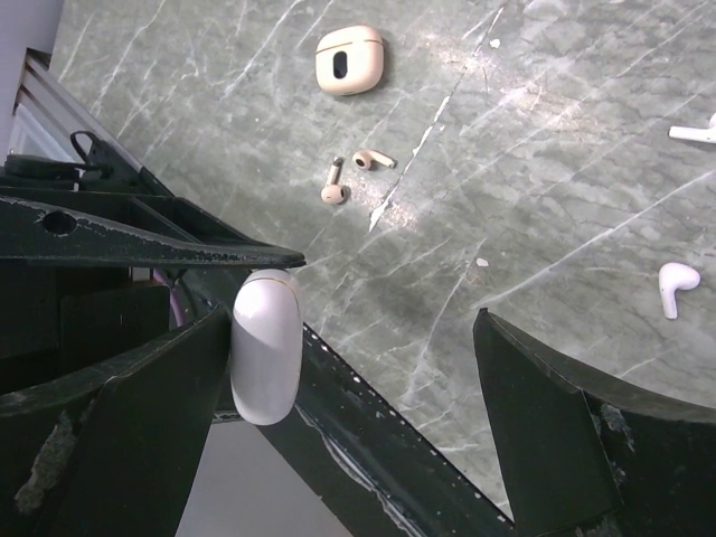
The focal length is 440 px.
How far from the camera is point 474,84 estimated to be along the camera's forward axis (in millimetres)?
292

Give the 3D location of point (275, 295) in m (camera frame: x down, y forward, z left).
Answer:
(0.010, 0.144, 0.030)

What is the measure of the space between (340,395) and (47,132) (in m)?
0.52

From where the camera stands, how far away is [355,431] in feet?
1.18

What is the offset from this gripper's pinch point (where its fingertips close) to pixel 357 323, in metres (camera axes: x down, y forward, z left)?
(0.028, 0.204, 0.002)

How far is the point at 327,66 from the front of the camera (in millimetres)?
321

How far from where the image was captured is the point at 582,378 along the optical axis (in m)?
0.09

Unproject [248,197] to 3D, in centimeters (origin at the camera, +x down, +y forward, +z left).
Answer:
(-6.3, 40.1, 10.7)

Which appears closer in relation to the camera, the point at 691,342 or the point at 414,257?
the point at 691,342

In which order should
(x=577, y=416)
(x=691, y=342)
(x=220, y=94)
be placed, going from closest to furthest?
(x=577, y=416) → (x=691, y=342) → (x=220, y=94)

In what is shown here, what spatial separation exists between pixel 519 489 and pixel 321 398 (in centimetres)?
28.4

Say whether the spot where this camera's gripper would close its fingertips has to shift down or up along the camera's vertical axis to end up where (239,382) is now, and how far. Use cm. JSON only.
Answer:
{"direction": "down", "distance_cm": 2.0}

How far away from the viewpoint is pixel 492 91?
0.29m

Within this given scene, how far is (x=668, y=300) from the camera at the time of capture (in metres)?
0.24

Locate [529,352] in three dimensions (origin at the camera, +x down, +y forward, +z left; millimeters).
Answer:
(20, 102, -38)

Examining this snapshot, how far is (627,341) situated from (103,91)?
0.57 metres

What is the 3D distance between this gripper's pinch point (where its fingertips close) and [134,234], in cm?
7.9

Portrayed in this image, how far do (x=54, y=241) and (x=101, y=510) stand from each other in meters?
0.10

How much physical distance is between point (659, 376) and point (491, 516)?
150 millimetres

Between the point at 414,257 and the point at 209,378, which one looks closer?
the point at 209,378

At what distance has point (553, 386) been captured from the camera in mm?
86

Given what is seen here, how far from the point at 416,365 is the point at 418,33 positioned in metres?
0.24

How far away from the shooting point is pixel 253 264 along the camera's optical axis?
16.1 centimetres

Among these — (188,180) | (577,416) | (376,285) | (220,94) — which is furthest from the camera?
(188,180)

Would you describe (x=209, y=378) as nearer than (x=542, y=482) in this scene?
No

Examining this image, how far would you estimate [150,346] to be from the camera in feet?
0.36

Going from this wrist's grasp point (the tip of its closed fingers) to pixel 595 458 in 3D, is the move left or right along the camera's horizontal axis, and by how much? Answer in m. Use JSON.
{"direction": "right", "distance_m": 0.042}
